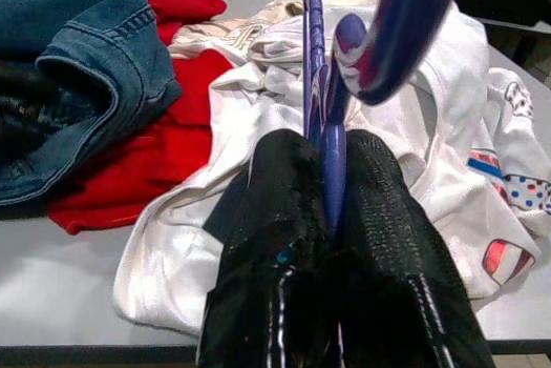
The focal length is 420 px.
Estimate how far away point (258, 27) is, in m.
0.43
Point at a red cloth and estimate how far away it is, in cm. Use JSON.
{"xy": [109, 190], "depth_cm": 26.0}
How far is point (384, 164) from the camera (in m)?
0.07
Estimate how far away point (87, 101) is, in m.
0.26
